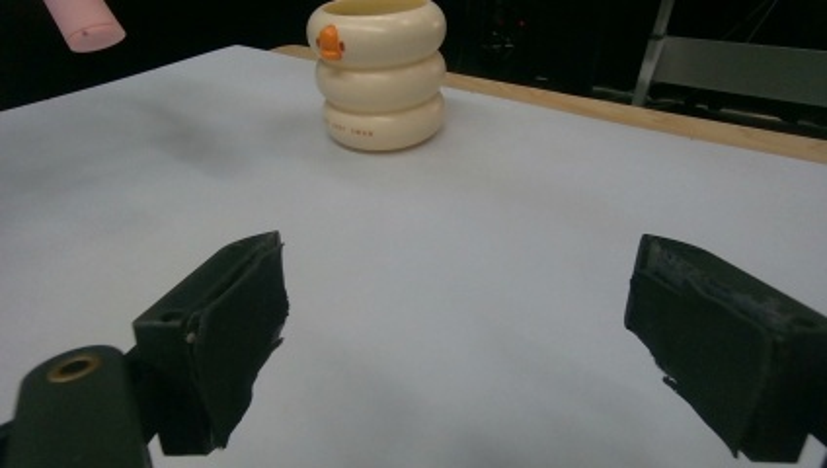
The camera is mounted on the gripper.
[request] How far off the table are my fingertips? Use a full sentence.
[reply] The fingertips are 0.083m off the table.
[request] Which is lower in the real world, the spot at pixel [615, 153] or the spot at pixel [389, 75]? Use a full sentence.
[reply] The one that's lower is the spot at pixel [615, 153].
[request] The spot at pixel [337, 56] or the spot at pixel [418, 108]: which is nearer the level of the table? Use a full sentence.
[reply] Of the spot at pixel [337, 56] and the spot at pixel [418, 108], the spot at pixel [418, 108] is lower.
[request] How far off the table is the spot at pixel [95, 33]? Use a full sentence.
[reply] Measured up from the table, the spot at pixel [95, 33] is at 0.103m.
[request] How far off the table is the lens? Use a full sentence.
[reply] The camera is 0.158m above the table.
